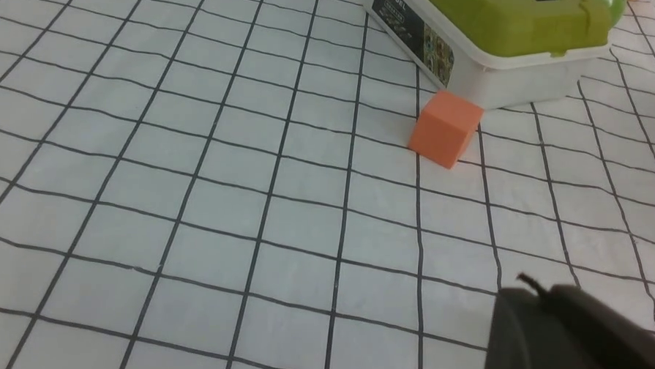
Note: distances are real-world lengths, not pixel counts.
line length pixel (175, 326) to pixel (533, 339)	0.259 m
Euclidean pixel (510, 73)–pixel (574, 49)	0.054 m
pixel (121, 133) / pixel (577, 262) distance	0.303 m
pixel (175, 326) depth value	0.331 m
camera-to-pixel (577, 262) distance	0.431 m
